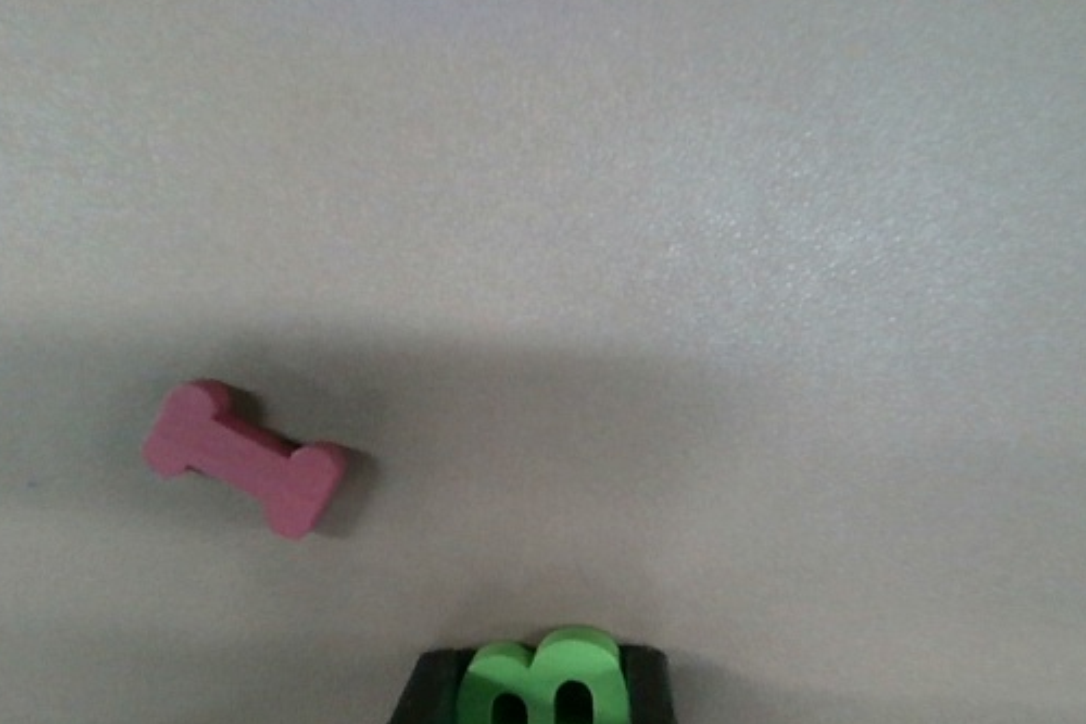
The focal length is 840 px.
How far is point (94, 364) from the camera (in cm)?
14.7
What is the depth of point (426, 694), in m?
0.141
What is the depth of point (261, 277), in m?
0.147
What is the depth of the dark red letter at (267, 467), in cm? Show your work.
Actual span ≈ 3.1 cm
Edges: (160, 414), (329, 498)
Span in pixels = √((329 - 160)² + (498 - 414)²) = 189 px
Depth = focal length × actual span / span in pixels = 840 × 3.1 / 189 = 13.8 cm
